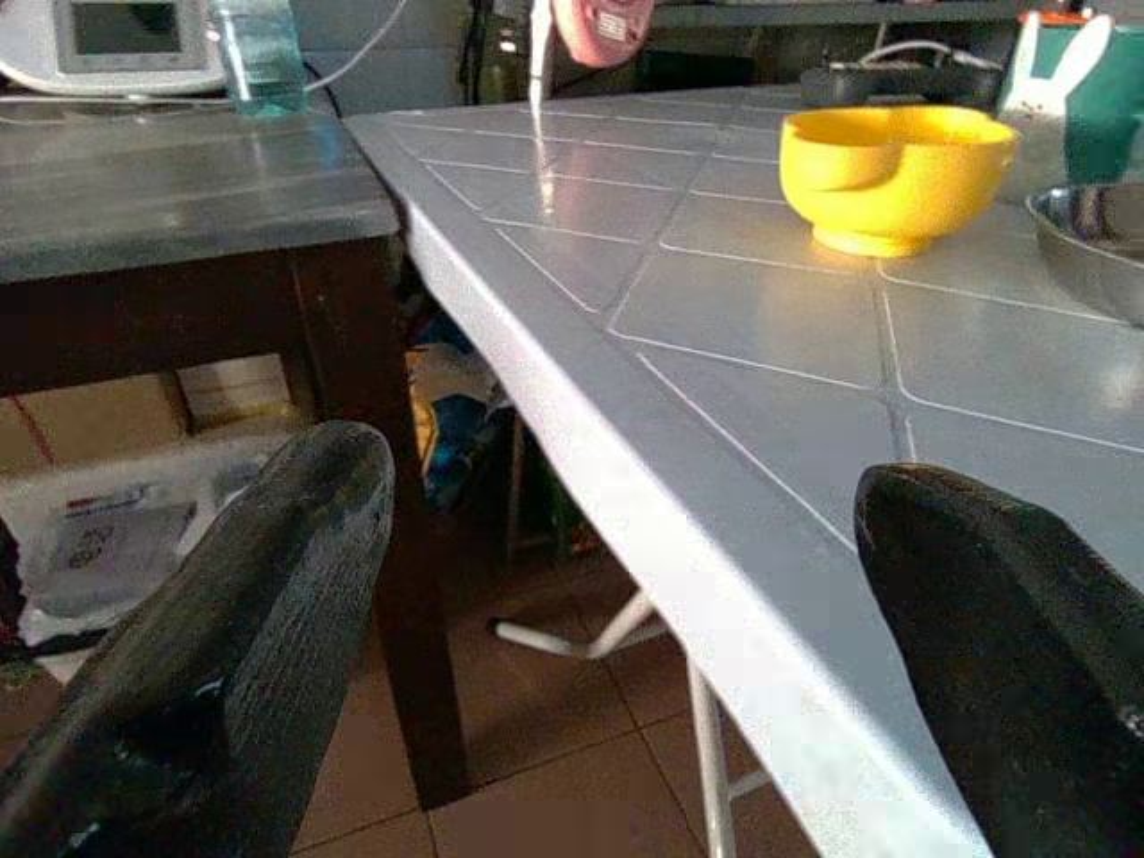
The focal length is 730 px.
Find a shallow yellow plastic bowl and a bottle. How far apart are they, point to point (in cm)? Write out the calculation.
Shallow yellow plastic bowl: at (883, 179), depth ≈ 31.5 cm
Bottle: at (256, 34), depth ≈ 62.8 cm
Gap across the image ≈ 47.5 cm
Depth gap = 62.8 - 31.5 = 31.3 cm
Straight-line distance = √(gap across the image² + depth gap²) = √(47.5² + 31.3²) = 56.9 cm
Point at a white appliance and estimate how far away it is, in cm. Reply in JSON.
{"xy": [61, 45], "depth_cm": 66.4}
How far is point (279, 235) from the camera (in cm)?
41.9
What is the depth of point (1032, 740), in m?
0.07
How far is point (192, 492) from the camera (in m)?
0.90
